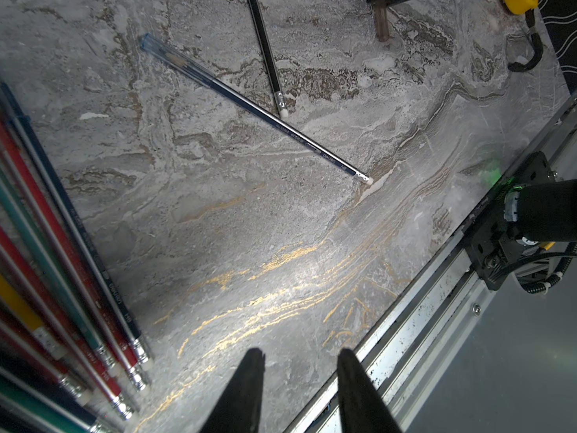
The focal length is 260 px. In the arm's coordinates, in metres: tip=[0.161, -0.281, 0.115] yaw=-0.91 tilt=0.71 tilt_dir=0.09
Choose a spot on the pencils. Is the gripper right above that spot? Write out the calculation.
Pencils: at (24, 256)
Going straight down, the gripper lands at: (240, 309)
Error right in the image ≈ -0.118 m
Error up in the image ≈ 0.036 m
Image right, in the arm's axes = (cos(yaw), sin(yaw)) = (cos(-0.91), sin(-0.91)) = (0.614, -0.790)
Image up, in the arm's axes = (-sin(yaw), cos(yaw)) = (0.790, 0.614)
Move = error right * image right + error up * image up = -0.118 * (0.614, -0.790) + 0.036 * (0.790, 0.614) = (-0.044, 0.115) m
Target = tip + move = (0.161, -0.281) + (-0.044, 0.115) = (0.117, -0.166) m
Length of the move = sqrt((-0.044)^2 + 0.115^2) = 0.123 m
Lined up (within 0.02 m)? 0.123 >= 0.02, so no
